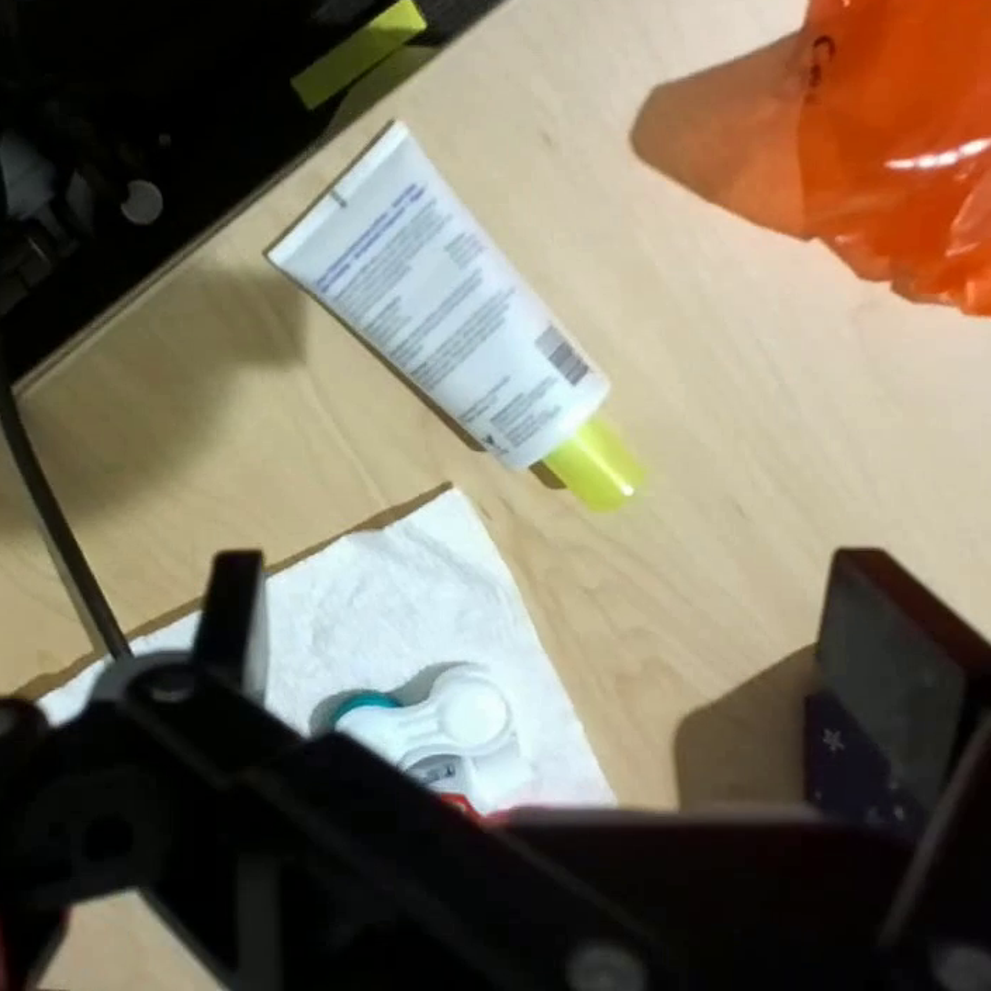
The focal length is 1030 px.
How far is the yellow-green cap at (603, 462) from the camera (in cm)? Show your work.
Physical size ≈ 2.1 cm
Endpoints: (572, 491), (624, 445)
Size in the image = √((624 − 572)² + (491 − 445)²) = 69 px
Depth = focal length × physical size ÷ size in the image = 1030 × 2.1 ÷ 69 = 31.3 cm
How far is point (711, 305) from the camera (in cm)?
31.2
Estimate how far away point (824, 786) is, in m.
0.353
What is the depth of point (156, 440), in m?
0.330
